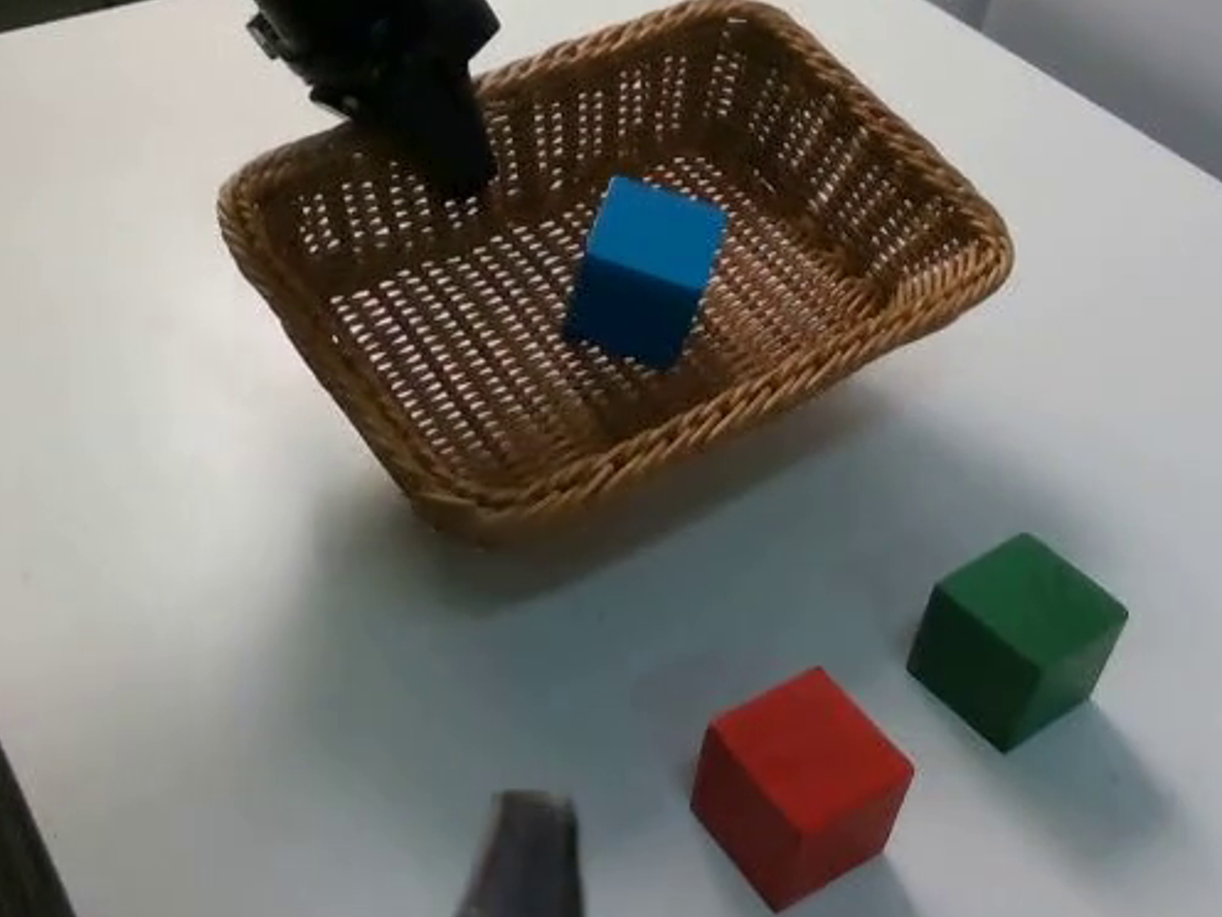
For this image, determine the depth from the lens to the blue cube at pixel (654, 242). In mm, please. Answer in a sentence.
Along the camera's viewing axis, the blue cube at pixel (654, 242) is 608 mm out.
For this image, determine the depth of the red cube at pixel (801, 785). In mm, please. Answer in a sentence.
Along the camera's viewing axis, the red cube at pixel (801, 785) is 483 mm out.
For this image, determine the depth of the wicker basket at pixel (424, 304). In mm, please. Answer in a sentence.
Along the camera's viewing axis, the wicker basket at pixel (424, 304) is 653 mm out.
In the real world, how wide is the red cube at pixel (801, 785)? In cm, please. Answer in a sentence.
The true width of the red cube at pixel (801, 785) is 6.8 cm.
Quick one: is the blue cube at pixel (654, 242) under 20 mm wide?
no
